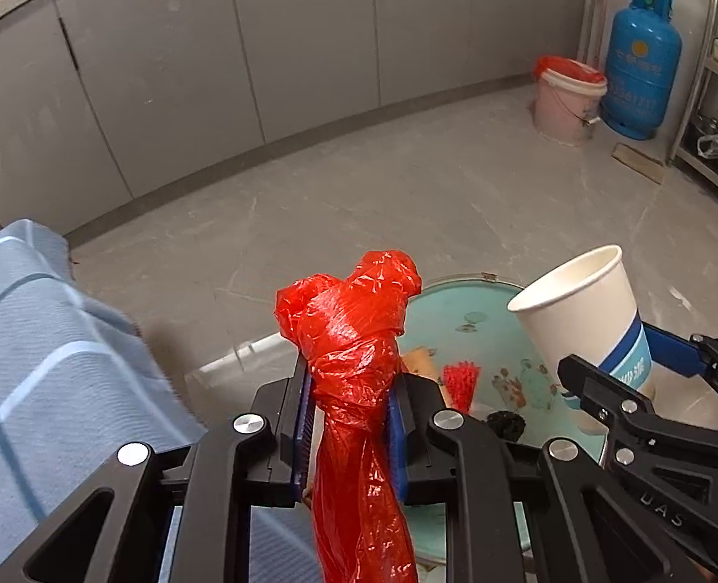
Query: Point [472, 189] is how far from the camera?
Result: 1.002 meters.
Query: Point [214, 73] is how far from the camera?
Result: 0.814 meters.
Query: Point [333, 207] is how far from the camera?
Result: 0.979 meters.
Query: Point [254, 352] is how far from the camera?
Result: 0.740 meters.
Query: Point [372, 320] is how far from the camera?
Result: 0.108 meters.
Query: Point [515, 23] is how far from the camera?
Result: 1.136 meters.
